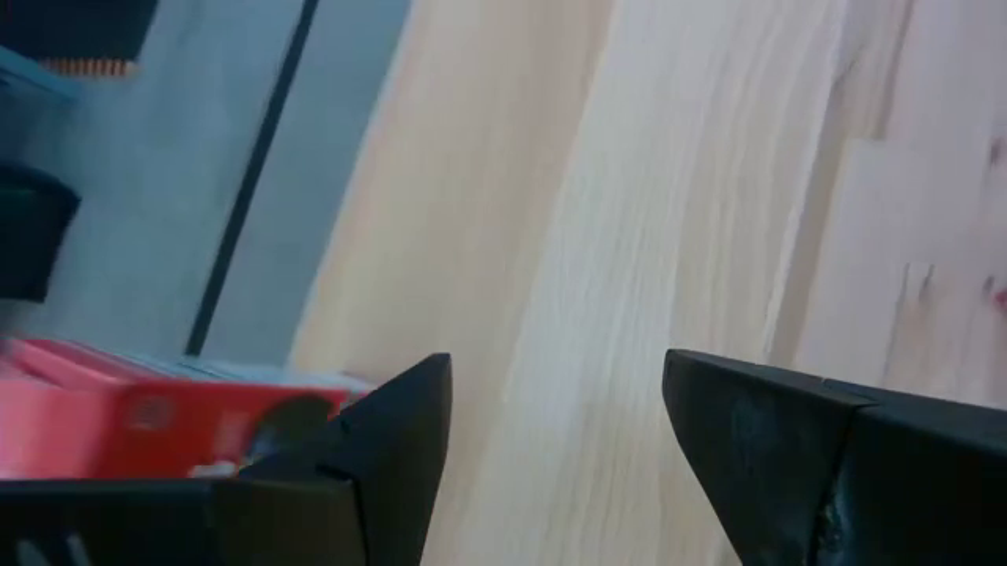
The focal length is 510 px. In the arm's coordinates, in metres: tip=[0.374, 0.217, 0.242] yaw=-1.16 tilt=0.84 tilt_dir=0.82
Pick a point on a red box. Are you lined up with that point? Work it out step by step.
Red box: at (110, 415)
Where the gripper would land, going straight down: (635, 425)
Error right in the image ≈ -0.080 m
Error up in the image ≈ -0.009 m
Image right, in the arm's axes = (cos(yaw), sin(yaw)) = (cos(-1.16), sin(-1.16)) = (0.399, -0.917)
Image up, in the arm's axes = (-sin(yaw), cos(yaw)) = (0.917, 0.399)
Move = error right × image right + error up × image up = -0.080 × (0.399, -0.917) + (-0.009) × (0.917, 0.399) = (-0.040, 0.070) m
Goal = tip + move = (0.374, 0.217) + (-0.040, 0.070) = (0.334, 0.287) m
Length of the move = √((-0.040)² + 0.070²) = 0.081 m
Lined up (within 0.02 m)? 0.081 ≥ 0.02, so no
